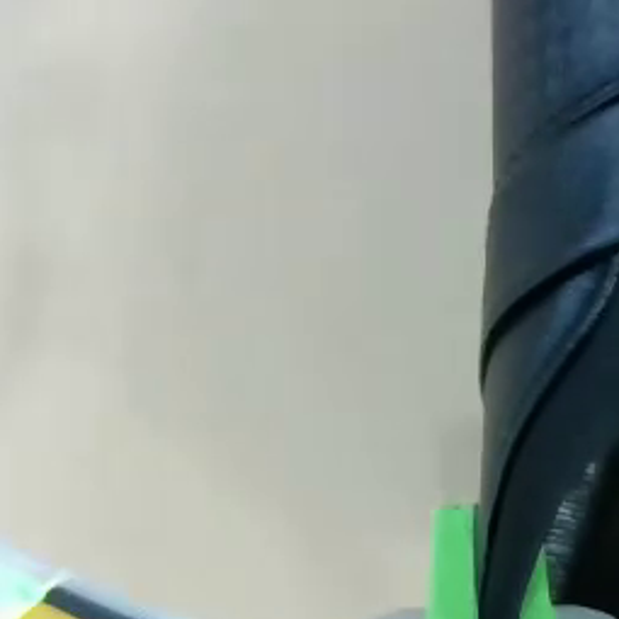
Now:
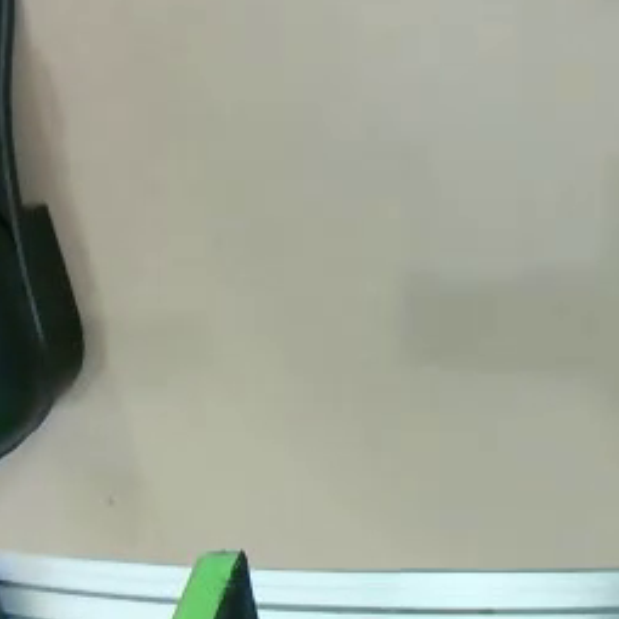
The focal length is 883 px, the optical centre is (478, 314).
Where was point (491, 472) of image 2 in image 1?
out of view
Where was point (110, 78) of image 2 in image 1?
out of view
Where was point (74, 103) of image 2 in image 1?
out of view
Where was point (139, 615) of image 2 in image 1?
out of view
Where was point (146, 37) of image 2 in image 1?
out of view
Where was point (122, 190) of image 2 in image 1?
out of view
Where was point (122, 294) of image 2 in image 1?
out of view
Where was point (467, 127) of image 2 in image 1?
out of view
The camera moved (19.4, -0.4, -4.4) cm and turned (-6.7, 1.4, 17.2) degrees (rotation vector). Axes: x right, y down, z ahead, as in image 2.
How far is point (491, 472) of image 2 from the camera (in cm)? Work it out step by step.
In image 1: out of view, so can't triangulate
Depth by eye ~ 30.9 cm
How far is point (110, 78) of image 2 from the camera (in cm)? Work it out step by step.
In image 1: out of view, so can't triangulate
Depth by eye ~ 27.4 cm
